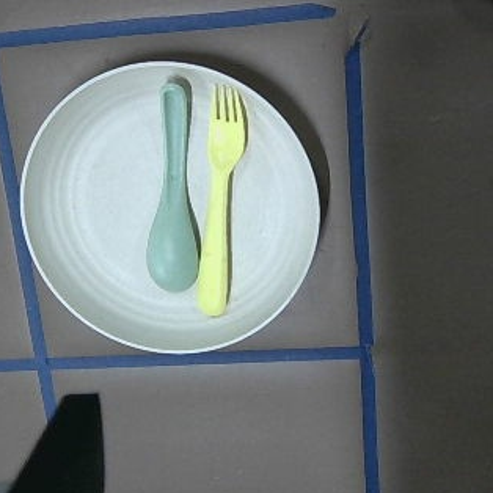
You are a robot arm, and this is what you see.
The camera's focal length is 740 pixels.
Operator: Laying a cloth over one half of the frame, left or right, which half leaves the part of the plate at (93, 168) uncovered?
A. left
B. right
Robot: B
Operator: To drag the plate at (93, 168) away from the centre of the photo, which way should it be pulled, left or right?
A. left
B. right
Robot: A
